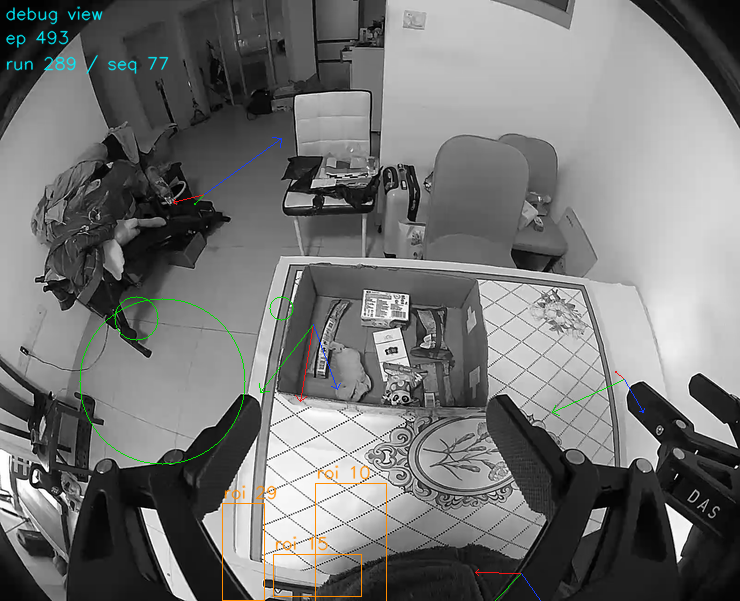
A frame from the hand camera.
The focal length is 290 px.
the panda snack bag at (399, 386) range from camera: 18.4 inches
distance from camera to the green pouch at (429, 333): 21.1 inches
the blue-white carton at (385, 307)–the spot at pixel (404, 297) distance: 1.9 inches
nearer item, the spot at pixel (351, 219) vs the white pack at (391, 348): the white pack at (391, 348)
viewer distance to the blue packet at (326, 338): 21.4 inches
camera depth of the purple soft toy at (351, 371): 19.7 inches
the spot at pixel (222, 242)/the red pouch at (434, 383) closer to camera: the red pouch at (434, 383)
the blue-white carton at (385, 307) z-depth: 22.0 inches
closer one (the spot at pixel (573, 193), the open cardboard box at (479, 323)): the open cardboard box at (479, 323)
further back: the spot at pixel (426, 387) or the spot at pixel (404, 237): the spot at pixel (404, 237)
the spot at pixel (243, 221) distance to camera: 69.8 inches
